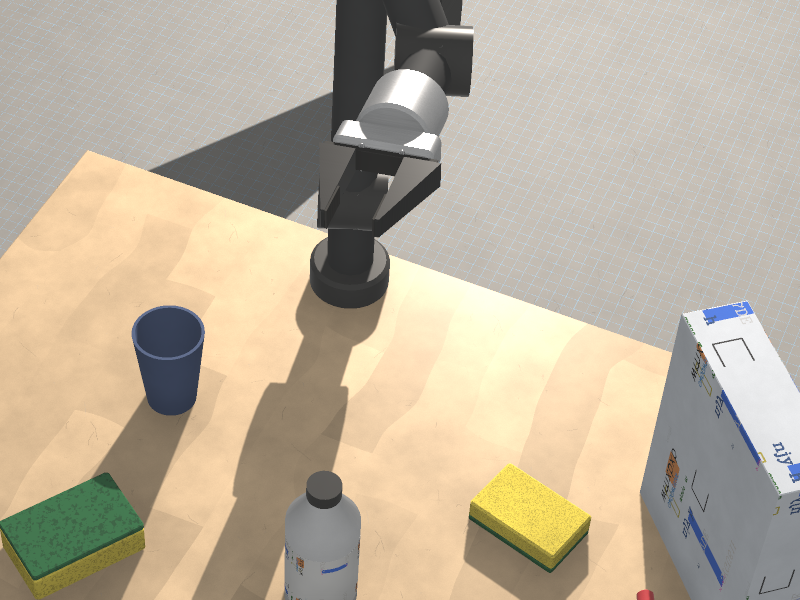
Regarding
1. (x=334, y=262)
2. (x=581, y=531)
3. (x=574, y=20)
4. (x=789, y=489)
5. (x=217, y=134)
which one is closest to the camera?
(x=789, y=489)

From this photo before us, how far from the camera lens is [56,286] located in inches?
77.50

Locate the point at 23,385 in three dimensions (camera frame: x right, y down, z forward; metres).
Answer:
(-0.362, 0.082, 1.880)

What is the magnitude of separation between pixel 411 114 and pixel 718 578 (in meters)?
0.478

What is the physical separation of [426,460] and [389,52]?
64.62 inches

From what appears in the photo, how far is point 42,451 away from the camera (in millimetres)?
1828

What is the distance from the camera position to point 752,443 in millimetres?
1553

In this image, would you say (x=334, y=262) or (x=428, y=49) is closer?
(x=428, y=49)

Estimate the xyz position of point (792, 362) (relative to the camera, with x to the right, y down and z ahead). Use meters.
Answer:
(0.591, 0.094, 2.943)

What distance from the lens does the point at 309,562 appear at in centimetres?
164.7

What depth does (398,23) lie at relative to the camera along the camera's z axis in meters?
1.699

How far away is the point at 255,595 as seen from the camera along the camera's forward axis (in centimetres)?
173.2

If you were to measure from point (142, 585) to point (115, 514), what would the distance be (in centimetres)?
6.7

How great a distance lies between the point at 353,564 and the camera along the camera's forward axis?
5.487 ft

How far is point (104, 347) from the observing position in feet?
6.290

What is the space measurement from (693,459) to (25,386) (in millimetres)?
646

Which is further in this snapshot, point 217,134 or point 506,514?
point 217,134
